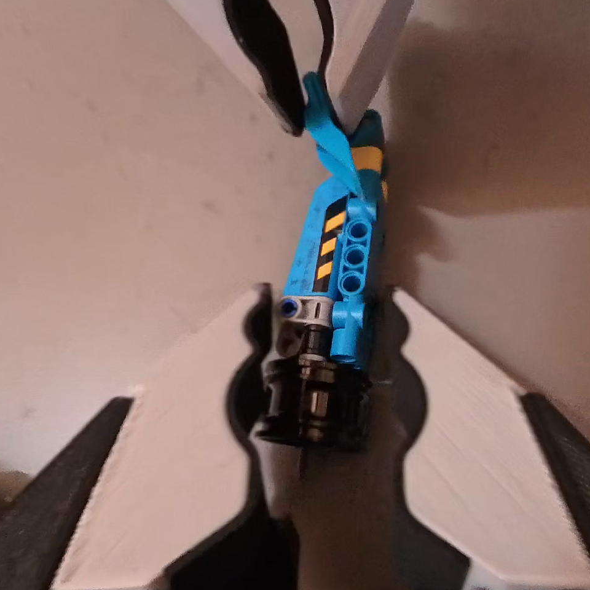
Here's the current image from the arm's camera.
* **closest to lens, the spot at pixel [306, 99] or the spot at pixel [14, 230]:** The spot at pixel [306, 99]
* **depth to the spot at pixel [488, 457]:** 7.6 centimeters
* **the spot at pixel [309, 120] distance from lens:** 13.2 centimeters
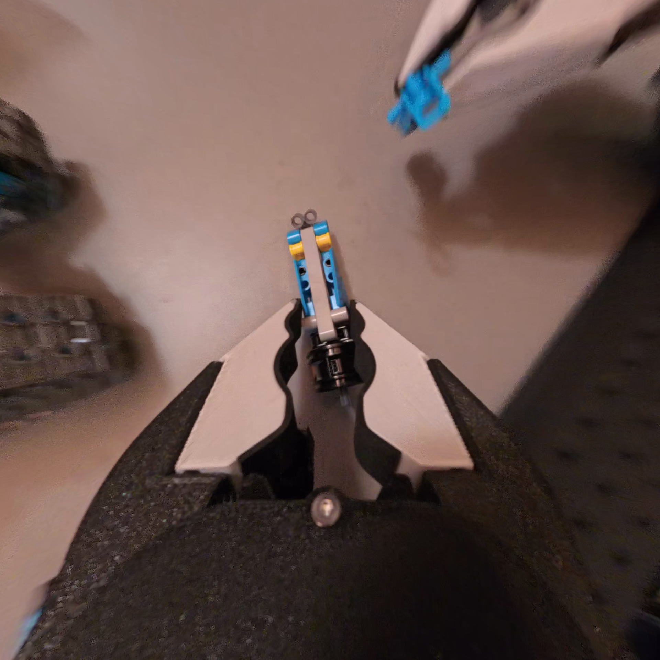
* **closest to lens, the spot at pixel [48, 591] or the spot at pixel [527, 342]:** The spot at pixel [48, 591]
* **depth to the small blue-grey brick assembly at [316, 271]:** 14.3 centimeters
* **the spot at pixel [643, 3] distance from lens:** 8.7 centimeters
